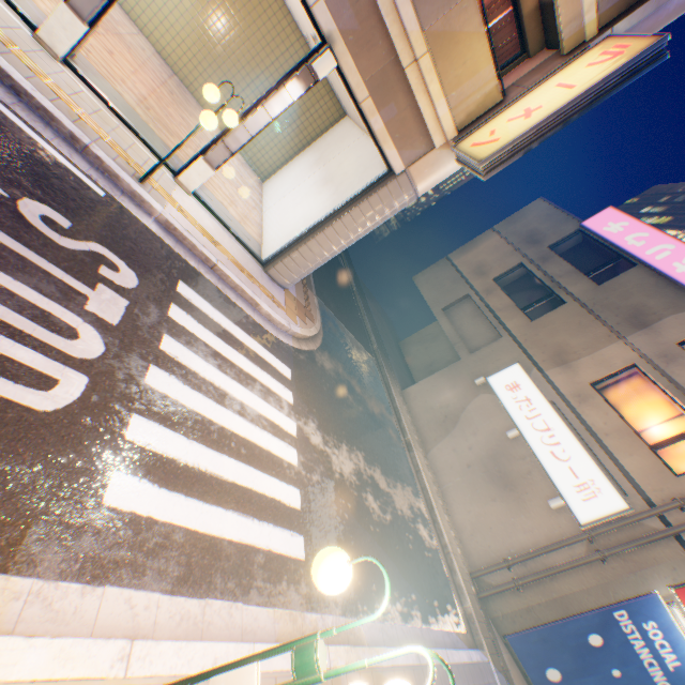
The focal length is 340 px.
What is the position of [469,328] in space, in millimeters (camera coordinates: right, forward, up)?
(6527, 17625, 744)

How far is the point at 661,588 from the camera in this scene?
9.30m

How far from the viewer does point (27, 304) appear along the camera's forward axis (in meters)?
3.64

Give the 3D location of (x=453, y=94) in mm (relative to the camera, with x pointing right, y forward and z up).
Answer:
(2361, 7301, 5282)

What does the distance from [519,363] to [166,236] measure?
46.0ft

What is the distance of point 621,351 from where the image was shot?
12812 mm

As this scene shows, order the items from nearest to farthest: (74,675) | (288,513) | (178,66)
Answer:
1. (74,675)
2. (288,513)
3. (178,66)

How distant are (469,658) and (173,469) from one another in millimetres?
8447

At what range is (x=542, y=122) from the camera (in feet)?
20.5

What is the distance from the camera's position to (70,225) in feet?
15.4

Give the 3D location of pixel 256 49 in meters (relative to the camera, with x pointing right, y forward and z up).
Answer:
(-3.03, 12.05, 10.30)

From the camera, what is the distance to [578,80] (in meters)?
6.34

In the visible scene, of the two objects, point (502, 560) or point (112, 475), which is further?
point (502, 560)

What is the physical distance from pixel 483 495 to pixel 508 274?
37.7 feet

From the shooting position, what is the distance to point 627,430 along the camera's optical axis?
11.3 metres

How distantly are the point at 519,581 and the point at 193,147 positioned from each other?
1610cm

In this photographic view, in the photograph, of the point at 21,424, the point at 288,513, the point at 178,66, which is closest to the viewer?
the point at 21,424

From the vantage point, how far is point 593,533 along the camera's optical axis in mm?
10086

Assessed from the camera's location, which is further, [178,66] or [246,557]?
[178,66]

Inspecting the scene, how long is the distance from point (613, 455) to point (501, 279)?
1016 centimetres

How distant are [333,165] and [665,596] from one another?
1600 cm

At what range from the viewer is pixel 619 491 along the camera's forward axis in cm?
1040
